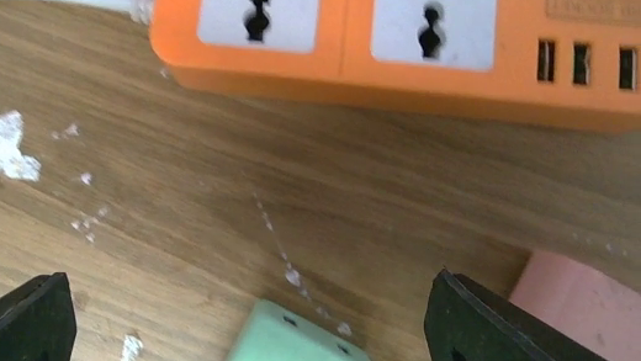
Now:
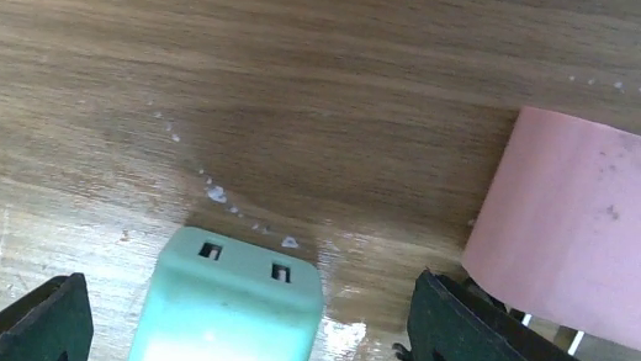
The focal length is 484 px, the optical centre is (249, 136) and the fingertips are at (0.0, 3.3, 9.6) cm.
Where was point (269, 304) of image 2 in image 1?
out of view
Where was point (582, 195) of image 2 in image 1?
[578, 322]
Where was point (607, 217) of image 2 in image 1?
[595, 342]
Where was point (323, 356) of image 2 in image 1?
out of view
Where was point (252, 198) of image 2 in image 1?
[320, 286]
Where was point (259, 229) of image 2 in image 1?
[321, 313]
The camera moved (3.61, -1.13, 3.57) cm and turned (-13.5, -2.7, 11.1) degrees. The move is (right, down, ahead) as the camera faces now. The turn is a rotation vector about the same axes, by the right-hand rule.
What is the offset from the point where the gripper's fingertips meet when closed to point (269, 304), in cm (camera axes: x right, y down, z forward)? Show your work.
Same point in image 1: out of view, so can't triangulate
Estimated depth ≈ 10.5 cm
Right of the camera = (x - centre x) * depth / focal length = (269 - 249) * 10.5 / 484 = 0.4 cm
Down from the camera = (y - centre y) * depth / focal length = (304 - 136) * 10.5 / 484 = 3.6 cm
Offset = (right, down, depth) - fingertips = (0.4, 3.6, 10.5) - (0.0, 3.3, 9.6) = (0.4, 0.3, 0.9) cm
If I closed now, would that point be between the fingertips? maybe
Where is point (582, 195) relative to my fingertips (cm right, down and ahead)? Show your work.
Same point in image 1: (578, 322)
Lens distortion: small
With the camera's turn undone = (578, 322) rotated by (13.5, 2.7, -11.1) degrees = (615, 138)
Shift in y = 138 - 195 = -57 px
Pixels from centre = 138 - 136 = 2 px
Depth = (focal length * move down - pixels from centre * move ahead) / shift = (484 * (-1.13) - 2 * 3.57) / (-57) = (-546.92 - 7.14) / (-57) = -554.06 / (-57) = 9.7 cm
Right of the camera = (x - centre x) * depth / focal length = (582 - 249) * 9.7 / 484 = 6.7 cm
Down from the camera = (y - centre y) * depth / focal length = (195 - 136) * 9.7 / 484 = 1.2 cm
Offset = (right, down, depth) - fingertips = (6.7, 1.2, 9.7) - (0.0, 3.3, 9.6) = (6.7, -2.1, 0.1) cm
If I closed now, would that point be between the fingertips? no
